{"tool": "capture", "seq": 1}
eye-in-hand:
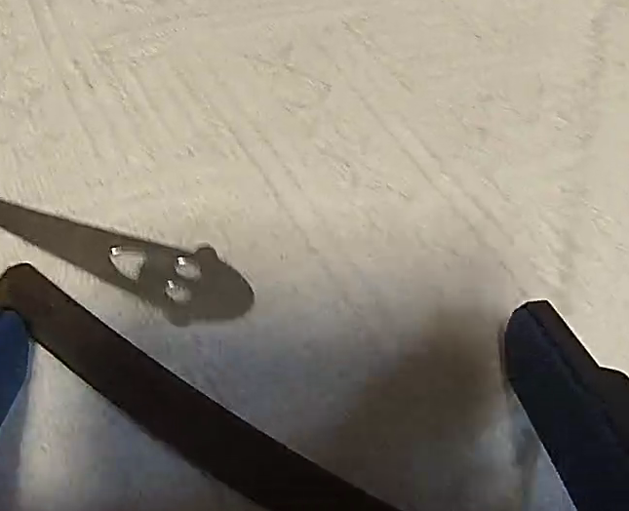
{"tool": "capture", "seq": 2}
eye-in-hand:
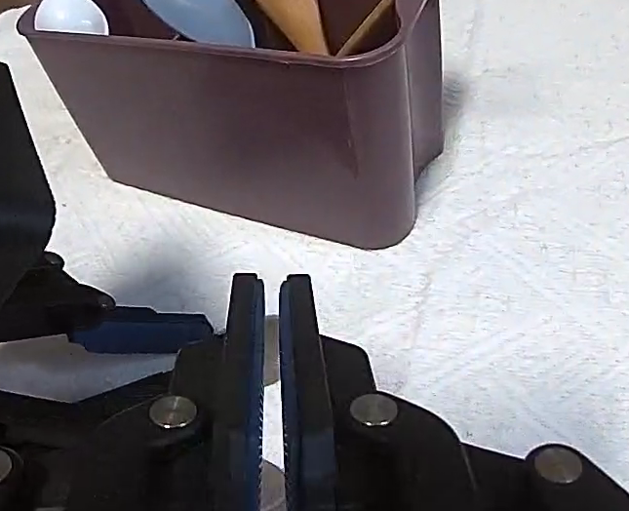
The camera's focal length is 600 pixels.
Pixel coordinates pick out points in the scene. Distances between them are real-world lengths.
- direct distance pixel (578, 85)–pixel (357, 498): 29 centimetres
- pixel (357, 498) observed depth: 8 centimetres
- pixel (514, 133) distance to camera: 29 centimetres
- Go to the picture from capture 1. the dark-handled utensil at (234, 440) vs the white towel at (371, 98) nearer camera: the dark-handled utensil
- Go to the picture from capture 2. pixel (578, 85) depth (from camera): 30 centimetres
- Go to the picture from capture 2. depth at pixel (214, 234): 29 centimetres
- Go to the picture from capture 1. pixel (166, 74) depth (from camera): 15 centimetres
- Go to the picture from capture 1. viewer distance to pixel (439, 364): 12 centimetres
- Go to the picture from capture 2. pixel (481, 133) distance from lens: 29 centimetres
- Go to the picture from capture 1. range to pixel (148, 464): 11 centimetres
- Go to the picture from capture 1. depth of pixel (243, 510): 11 centimetres
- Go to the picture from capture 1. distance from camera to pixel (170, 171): 13 centimetres
